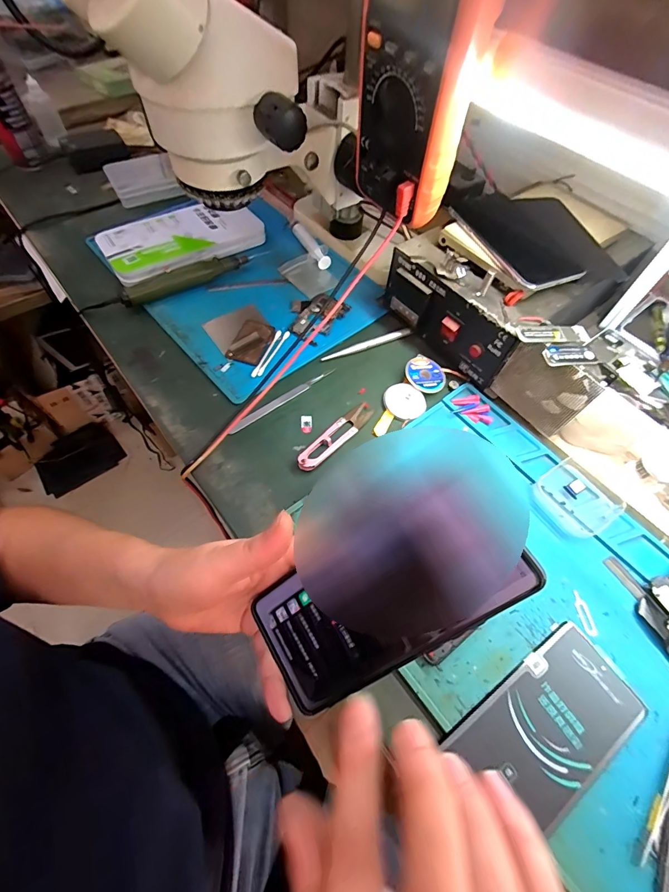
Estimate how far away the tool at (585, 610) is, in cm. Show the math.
Opposite edges: (574, 590), (593, 637)
True span across the view ≈ 4.0 cm
Span in the image = sqrt((593 - 574)^2 + (637 - 590)^2) = 51 px
Focal length ≈ 380 px
Distance from the camera = focal length * true span / span in the image = 380 * 4.0 / 51 = 29.8 cm
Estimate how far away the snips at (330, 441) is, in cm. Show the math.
Opposite edges: (298, 468), (368, 405)
True span across the view ≈ 9.2 cm
Span in the image = sqrt((368 - 298)^2 + (468 - 405)^2) = 94 px
Distance from the camera = focal length * true span / span in the image = 380 * 9.2 / 94 = 37.2 cm
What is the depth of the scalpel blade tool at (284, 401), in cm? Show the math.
Opposite edges: (230, 431), (332, 370)
True span across the view ≈ 12.4 cm
Span in the image = sqrt((332 - 230)^2 + (431 - 370)^2) = 119 px
Distance from the camera = focal length * true span / span in the image = 380 * 12.4 / 119 = 39.6 cm
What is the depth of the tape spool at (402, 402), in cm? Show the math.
Opposite edges: (382, 402), (426, 402)
True span across the view ≈ 4.6 cm
Span in the image = 426 - 382 = 44 px
Distance from the camera = focal length * true span / span in the image = 380 * 4.6 / 44 = 39.7 cm
